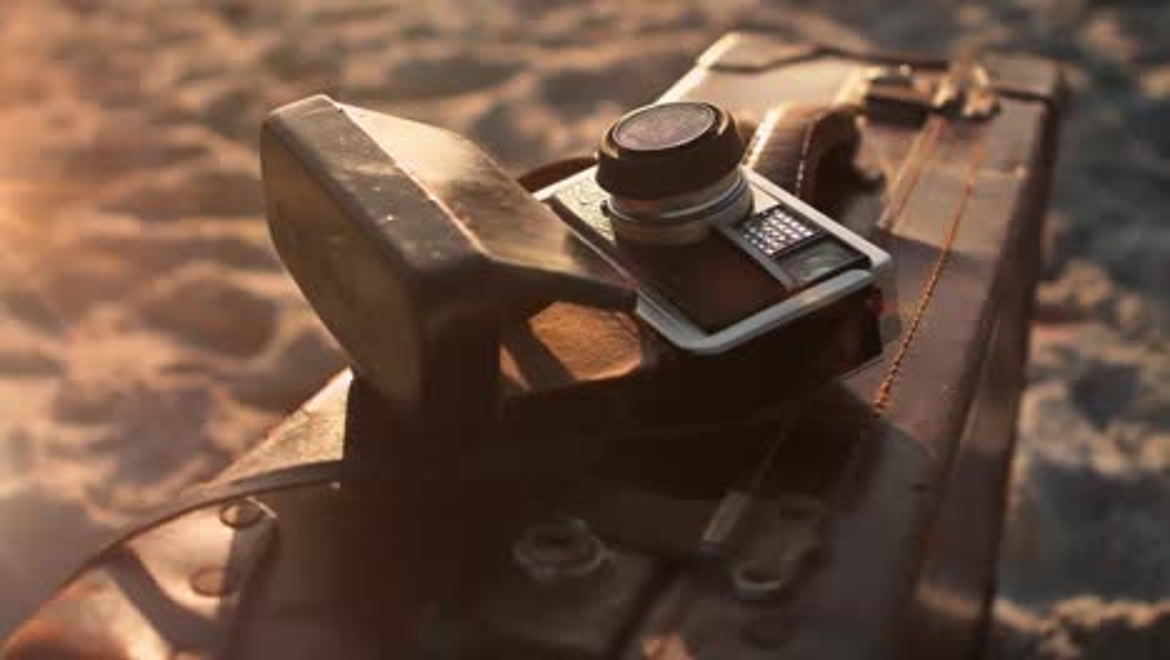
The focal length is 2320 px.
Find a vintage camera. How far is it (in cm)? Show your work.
Position in the image: (566, 273)
Edges: (276, 238), (886, 318)
Apparent size = √((886 − 276)² + (318 − 238)²) = 615 px
Physical size ≈ 18.6 cm
Depth = focal length × physical size / apparent size = 2320 × 18.6 / 615 = 70.2 cm
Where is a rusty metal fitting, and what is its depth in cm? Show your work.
Position in the image: (558, 551)
Edges: (513, 551), (606, 551)
Apparent size = 606 − 513 = 93 px
Physical size ≈ 2.7 cm
Depth = focal length × physical size / apparent size = 2320 × 2.7 / 93 = 67.4 cm
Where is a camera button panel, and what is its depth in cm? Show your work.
Position in the image: (776, 231)
Edges: (741, 231), (821, 231)
Apparent size = 821 − 741 = 80 px
Physical size ≈ 2.5 cm
Depth = focal length × physical size / apparent size = 2320 × 2.5 / 80 = 72.5 cm
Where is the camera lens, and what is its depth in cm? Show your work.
Position in the image: (673, 173)
Edges: (608, 203), (741, 143)
Apparent size = √((741 − 608)² + (203 − 143)²) = 146 px
Physical size ≈ 4.5 cm
Depth = focal length × physical size / apparent size = 2320 × 4.5 / 146 = 71.5 cm
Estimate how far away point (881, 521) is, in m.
0.69
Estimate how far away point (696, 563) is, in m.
0.68
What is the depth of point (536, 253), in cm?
66.2
